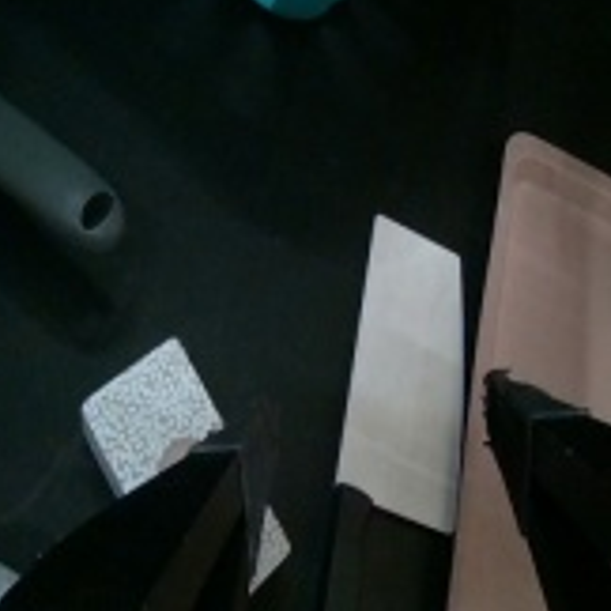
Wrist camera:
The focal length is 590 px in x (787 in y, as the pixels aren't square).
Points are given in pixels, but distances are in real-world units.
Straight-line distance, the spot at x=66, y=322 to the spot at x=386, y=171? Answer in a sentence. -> The spot at x=386, y=171 lies at a distance from the spot at x=66, y=322 of about 14.4 centimetres.
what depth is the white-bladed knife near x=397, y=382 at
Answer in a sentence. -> The distance between the lens and the white-bladed knife near x=397, y=382 is 23.7 centimetres.
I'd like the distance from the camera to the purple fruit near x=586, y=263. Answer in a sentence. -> I'd need a view that shows the purple fruit, and this one doesn't.
